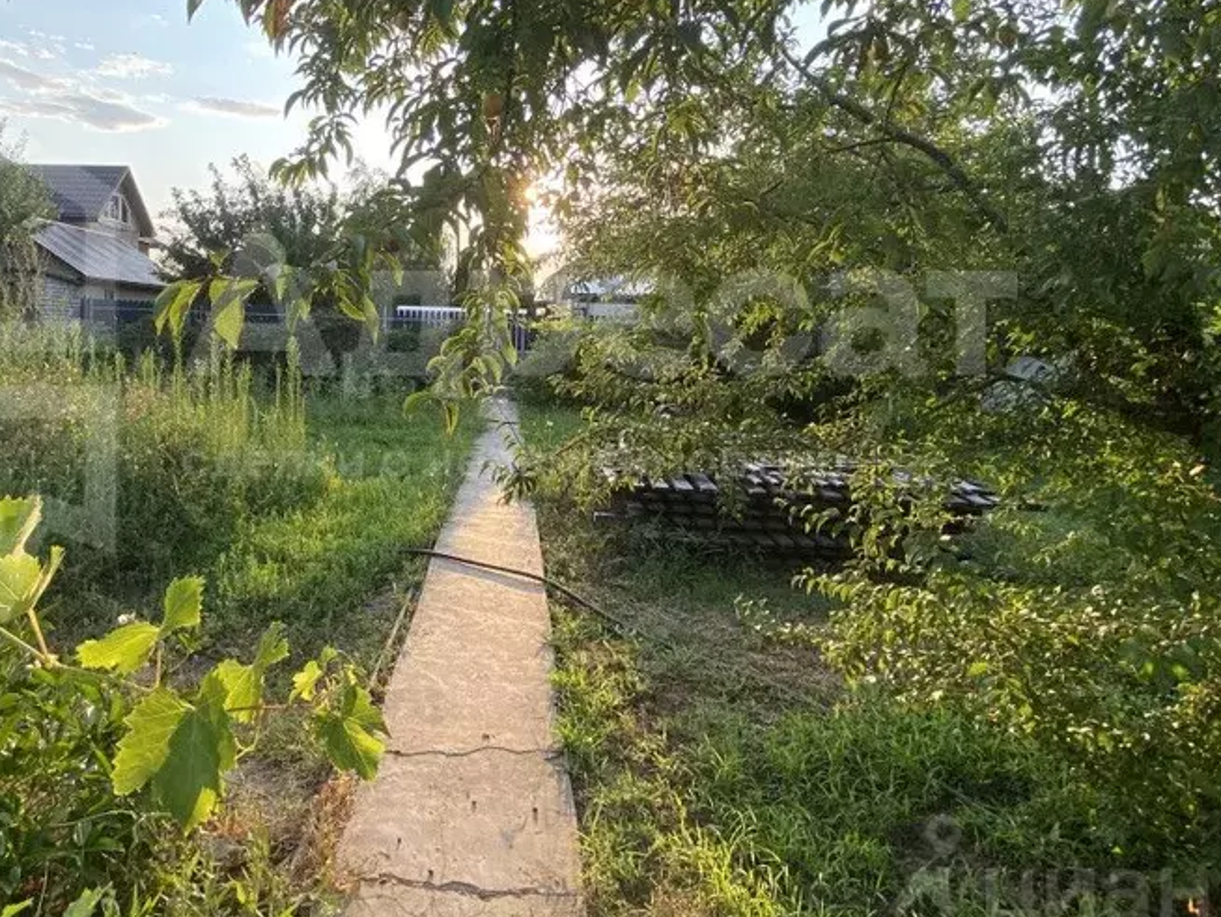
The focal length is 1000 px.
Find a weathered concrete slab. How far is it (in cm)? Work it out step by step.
Pixel: (467, 824)
Opposite edges: (346, 830), (574, 824)
Size in the image = √((574 - 346)² + (830 - 824)²) = 228 px
Physical size ≈ 80.4 cm
Depth = focal length · physical size / size in the image = 1000 · 80.4 / 228 = 352.6 cm
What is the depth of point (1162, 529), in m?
2.712
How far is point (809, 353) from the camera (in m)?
3.269
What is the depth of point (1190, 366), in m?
2.823
